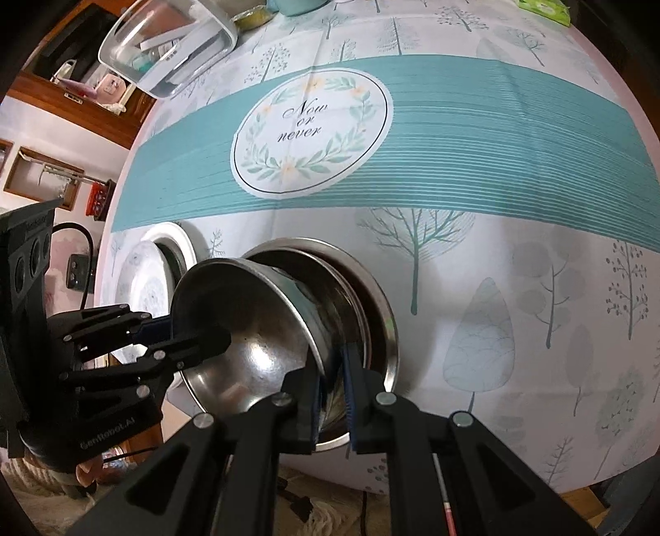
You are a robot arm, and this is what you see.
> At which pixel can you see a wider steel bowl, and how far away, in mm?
371,297, 136 mm
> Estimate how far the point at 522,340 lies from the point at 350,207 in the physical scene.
about 177 mm
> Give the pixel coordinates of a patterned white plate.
144,280
